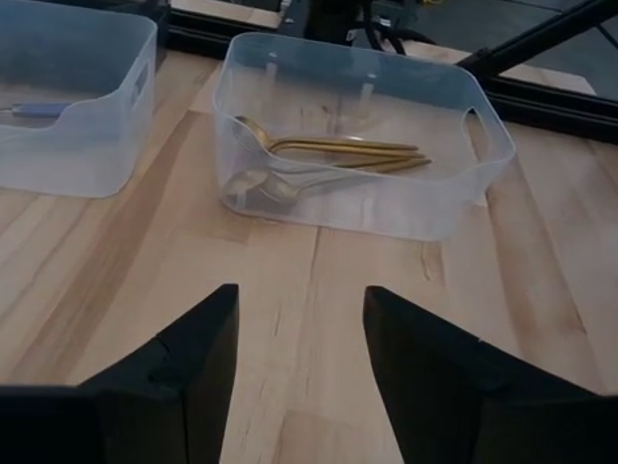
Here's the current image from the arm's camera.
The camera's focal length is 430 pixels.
| the point at (452, 138) depth | 42.5 cm |
| depth at the point at (342, 83) | 41.7 cm |
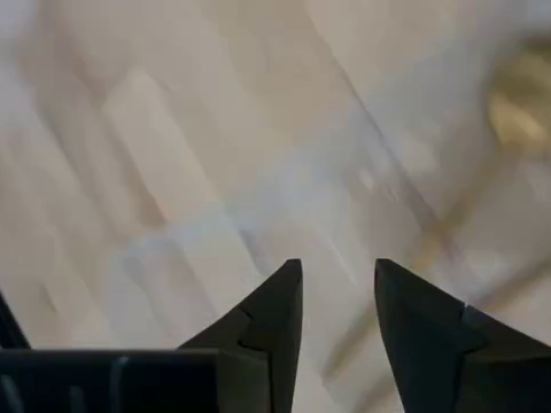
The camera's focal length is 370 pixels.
| the point at (496, 227) depth | 14.1 cm |
| depth at the point at (476, 38) | 13.5 cm |
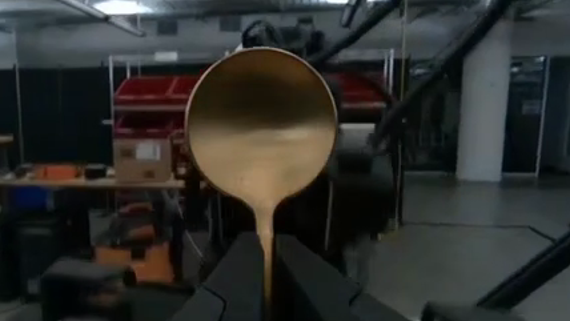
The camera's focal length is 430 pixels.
| the point at (249, 285) depth | 7.5 cm |
| depth at the point at (211, 35) | 484.5 cm |
